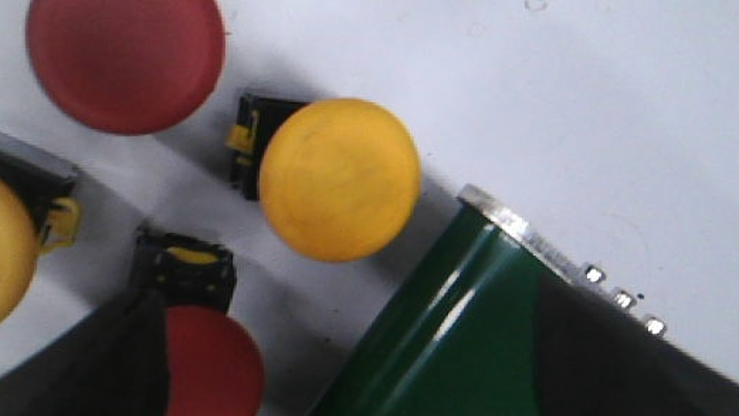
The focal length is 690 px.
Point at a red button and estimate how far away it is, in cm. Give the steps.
Location: (126, 37)
Endpoints: (27, 37), (224, 37)
Size in the image = 224 - 27 = 197 px
Real size ≈ 3.8 cm
Depth = focal length × real size / size in the image = 690 × 3.8 / 197 = 13.3 cm
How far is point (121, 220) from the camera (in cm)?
21.9
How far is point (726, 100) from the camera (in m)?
0.276
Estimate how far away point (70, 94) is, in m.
0.138
